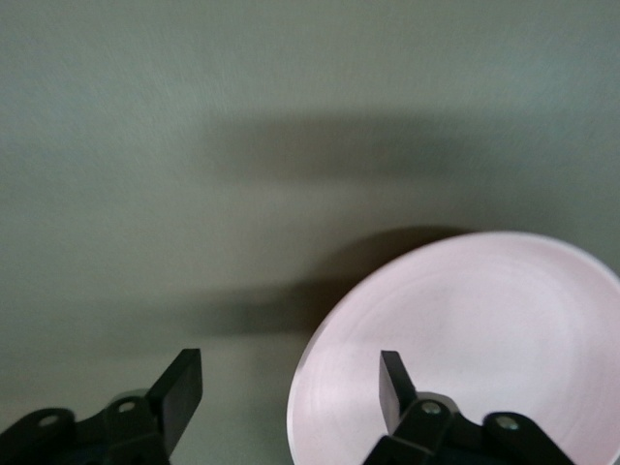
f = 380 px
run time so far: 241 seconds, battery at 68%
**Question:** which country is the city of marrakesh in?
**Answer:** morocco

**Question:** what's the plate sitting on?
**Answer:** a plain grey-green surface

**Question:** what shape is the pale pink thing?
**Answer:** it's round, like a disc.

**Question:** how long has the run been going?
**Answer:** it's been going for 241 seconds.

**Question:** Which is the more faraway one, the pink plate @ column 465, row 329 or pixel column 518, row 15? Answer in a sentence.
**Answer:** The more distant is the pink plate @ column 465, row 329.

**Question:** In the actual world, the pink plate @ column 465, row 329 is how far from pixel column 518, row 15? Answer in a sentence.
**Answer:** I'd say 16.5 cm.

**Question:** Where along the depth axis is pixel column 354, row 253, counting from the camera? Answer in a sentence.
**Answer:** Its depth is about 20.3 cm.

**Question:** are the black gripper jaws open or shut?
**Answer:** they're open, with a gap between them.

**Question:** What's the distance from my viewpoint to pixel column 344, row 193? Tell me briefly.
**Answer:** Somewhere near 19.4 cm.

